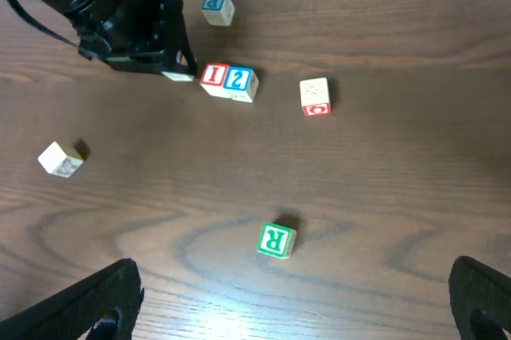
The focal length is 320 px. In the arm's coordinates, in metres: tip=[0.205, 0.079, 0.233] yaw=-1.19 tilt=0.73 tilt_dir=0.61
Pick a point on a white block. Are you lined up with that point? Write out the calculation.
White block: pixel (61, 161)
Spot straight below the gripper: (338, 265)
Offset right in the image ≈ -0.332 m
Offset up in the image ≈ 0.118 m
Image right, in the arm's axes = (cos(yaw), sin(yaw)) = (cos(-1.19), sin(-1.19)) = (0.372, -0.928)
Image up, in the arm's axes = (-sin(yaw), cos(yaw)) = (0.928, 0.372)
Move = offset right × image right + offset up × image up = -0.332 × (0.372, -0.928) + 0.118 × (0.928, 0.372) = (-0.014, 0.352) m
Goal = tip + move = (0.205, 0.079) + (-0.014, 0.352) = (0.191, 0.431) m
Distance to move = √((-0.014)² + 0.352²) = 0.352 m
Lined up (within 0.02 m)? 0.352 ≥ 0.02, so no
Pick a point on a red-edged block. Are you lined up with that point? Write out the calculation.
Red-edged block: pixel (216, 71)
Spot straight below the gripper: (338, 265)
Offset right in the image ≈ -0.133 m
Offset up in the image ≈ 0.218 m
Image right, in the arm's axes = (cos(yaw), sin(yaw)) = (cos(-1.19), sin(-1.19)) = (0.372, -0.928)
Image up, in the arm's axes = (-sin(yaw), cos(yaw)) = (0.928, 0.372)
Move = offset right × image right + offset up × image up = -0.133 × (0.372, -0.928) + 0.218 × (0.928, 0.372) = (0.153, 0.205) m
Goal = tip + move = (0.205, 0.079) + (0.153, 0.205) = (0.358, 0.284) m
Distance to move = √(0.153² + 0.205²) = 0.256 m
Lined up (within 0.02 m)? 0.256 ≥ 0.02, so no
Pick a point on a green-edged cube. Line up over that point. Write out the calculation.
Green-edged cube: pixel (277, 239)
Spot straight below the gripper: (338, 265)
Offset right in the image ≈ -0.057 m
Offset up in the image ≈ 0.024 m
Image right, in the arm's axes = (cos(yaw), sin(yaw)) = (cos(-1.19), sin(-1.19)) = (0.372, -0.928)
Image up, in the arm's axes = (-sin(yaw), cos(yaw)) = (0.928, 0.372)
Move = offset right × image right + offset up × image up = -0.057 × (0.372, -0.928) + 0.024 × (0.928, 0.372) = (0.001, 0.062) m
Goal = tip + move = (0.205, 0.079) + (0.001, 0.062) = (0.206, 0.141) m
Distance to move = √(0.001² + 0.062²) = 0.062 m
Lined up before the move (within 0.02 m)? 0.062 ≥ 0.02, so no
